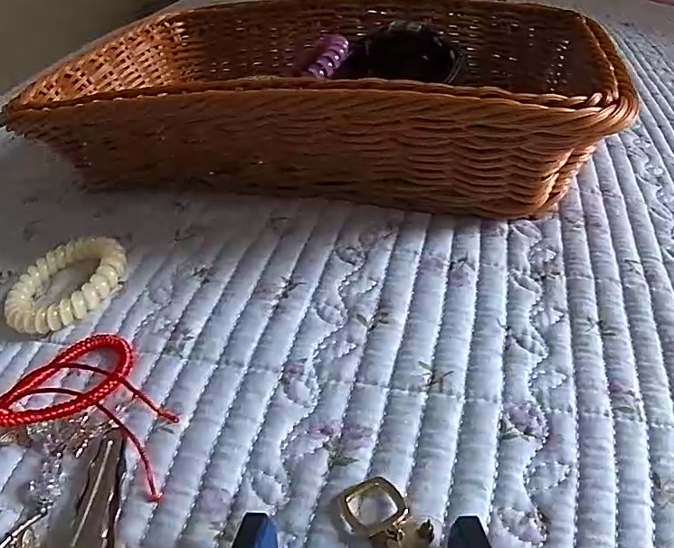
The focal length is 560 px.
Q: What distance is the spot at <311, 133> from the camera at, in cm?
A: 20.3 cm from the camera.
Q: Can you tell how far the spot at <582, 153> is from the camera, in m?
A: The camera is 0.194 m from the spot at <582, 153>.
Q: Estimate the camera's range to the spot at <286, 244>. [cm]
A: It's 21.8 cm away.
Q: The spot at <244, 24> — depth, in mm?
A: 351 mm, roughly.
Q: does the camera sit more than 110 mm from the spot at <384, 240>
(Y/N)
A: Y.
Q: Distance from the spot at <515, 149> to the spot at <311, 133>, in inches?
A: Roughly 2.9 in in a straight line.
